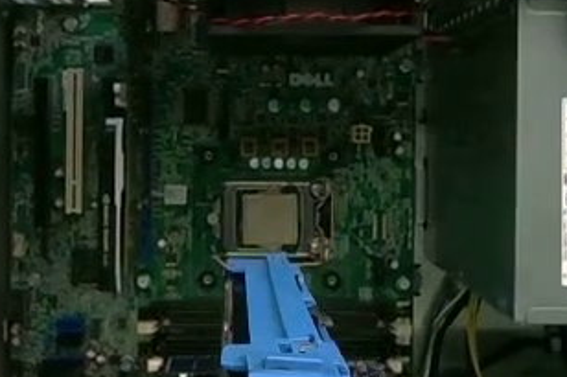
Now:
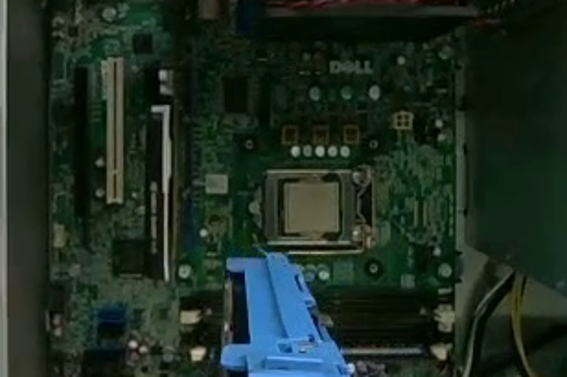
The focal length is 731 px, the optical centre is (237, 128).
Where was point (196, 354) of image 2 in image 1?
[152, 364]
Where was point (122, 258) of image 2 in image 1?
[81, 268]
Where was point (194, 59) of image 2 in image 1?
[153, 71]
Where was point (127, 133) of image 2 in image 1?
[87, 143]
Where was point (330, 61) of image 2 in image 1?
[290, 73]
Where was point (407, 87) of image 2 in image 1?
[367, 100]
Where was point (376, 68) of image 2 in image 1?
[336, 81]
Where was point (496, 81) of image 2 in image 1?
[452, 96]
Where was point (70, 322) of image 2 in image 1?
[30, 331]
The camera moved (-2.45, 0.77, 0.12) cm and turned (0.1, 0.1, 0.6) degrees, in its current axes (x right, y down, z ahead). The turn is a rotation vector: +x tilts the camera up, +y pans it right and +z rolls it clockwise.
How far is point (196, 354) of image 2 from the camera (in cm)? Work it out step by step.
In image 1: (152, 364)
Lens distortion: small
Corrected for the turn = (152, 364) rotated by (-0.1, -0.1, -0.6) degrees = (153, 366)
Shift in x = 153 - 196 = -43 px
Pixels from centre = 153 - 237 = -84 px
Depth = (focal length * move right - pixels from centre * move ahead) / shift = (731 * (-2.45) - (-84) * 0.12) / (-43) = (-1790.95 - (-10.08)) / (-43) = -1780.87 / (-43) = 41.4 cm
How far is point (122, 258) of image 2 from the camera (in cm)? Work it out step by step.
In image 1: (81, 268)
Lens distortion: small
Corrected for the turn = (81, 268) rotated by (-0.1, -0.1, -0.6) degrees = (81, 271)
Shift in x = 81 - 122 = -41 px
Pixels from centre = 81 - 237 = -156 px
Depth = (focal length * move right - pixels from centre * move ahead) / shift = (731 * (-2.45) - (-156) * 0.12) / (-41) = (-1790.95 - (-18.72)) / (-41) = -1772.23 / (-41) = 43.2 cm
